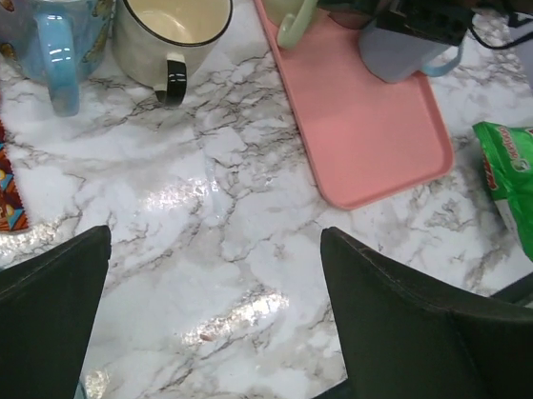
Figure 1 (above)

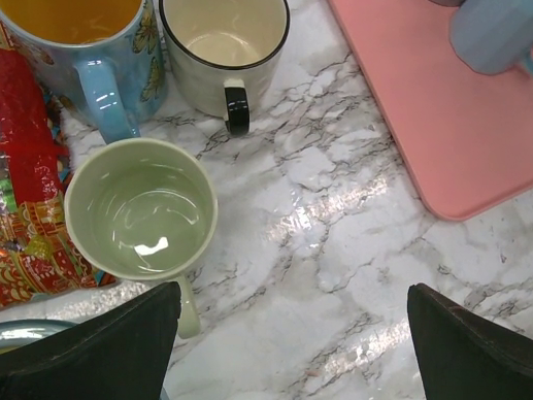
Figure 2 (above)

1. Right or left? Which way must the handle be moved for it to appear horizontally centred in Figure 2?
right
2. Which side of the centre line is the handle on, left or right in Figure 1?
left
